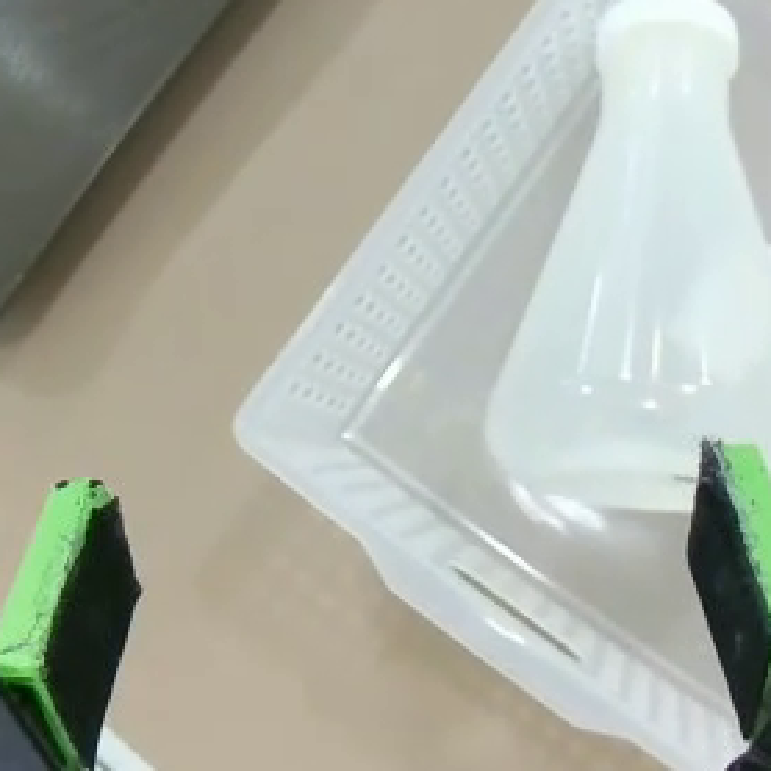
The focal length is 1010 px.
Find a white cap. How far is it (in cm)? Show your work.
Location: (664, 9)
Opposite edges: (600, 28), (739, 34)
Size in the image = √((739 − 600)² + (34 − 28)²) = 139 px
Real size ≈ 4.9 cm
Depth = focal length × real size / size in the image = 1010 × 4.9 / 139 = 35.6 cm
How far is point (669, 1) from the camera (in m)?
0.333
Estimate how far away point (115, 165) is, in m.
0.423
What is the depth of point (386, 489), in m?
0.352
